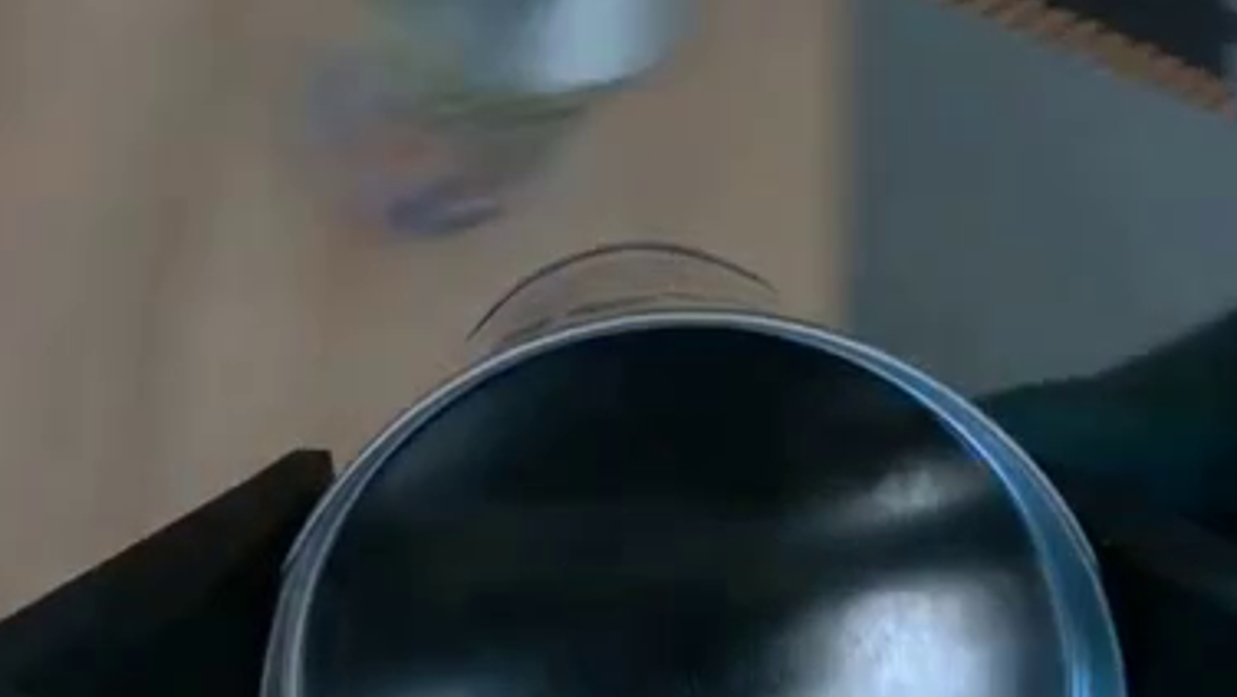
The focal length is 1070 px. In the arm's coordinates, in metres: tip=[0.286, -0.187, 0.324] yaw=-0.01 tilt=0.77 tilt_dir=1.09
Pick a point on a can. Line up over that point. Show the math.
Can: at (689, 596)
Where the gripper would land: (675, 512)
Offset right in the image ≈ -0.008 m
Offset up in the image ≈ -0.010 m
Image right, in the arm's axes = (cos(yaw), sin(yaw)) = (cos(-0.01), sin(-0.01)) = (1.000, -0.010)
Image up, in the arm's axes = (-sin(yaw), cos(yaw)) = (0.010, 1.000)
Move = offset right × image right + offset up × image up = -0.008 × (1.000, -0.010) + (-0.010) × (0.010, 1.000) = (-0.008, -0.010) m
New position = tip + move = (0.286, -0.187) + (-0.008, -0.010) = (0.278, -0.197) m
Length of the move = √((-0.008)² + (-0.010)²) = 0.013 m
Lined up before the move (within 0.02 m)? 0.013 < 0.02, so yes
